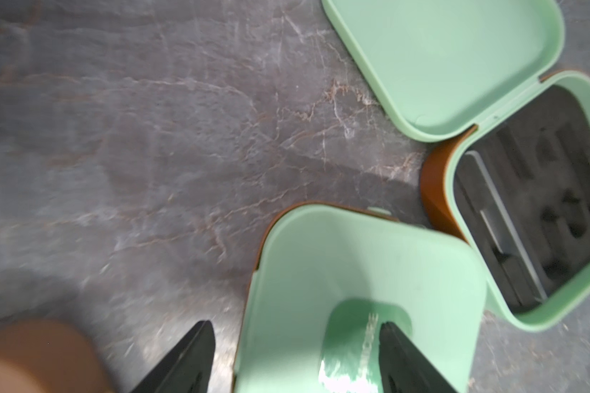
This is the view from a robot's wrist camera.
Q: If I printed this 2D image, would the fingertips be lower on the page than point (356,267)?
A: yes
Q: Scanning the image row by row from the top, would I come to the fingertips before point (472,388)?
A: yes
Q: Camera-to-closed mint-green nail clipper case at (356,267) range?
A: roughly 4.0 in
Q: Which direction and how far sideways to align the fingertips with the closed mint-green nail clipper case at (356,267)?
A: right by 1.0 in
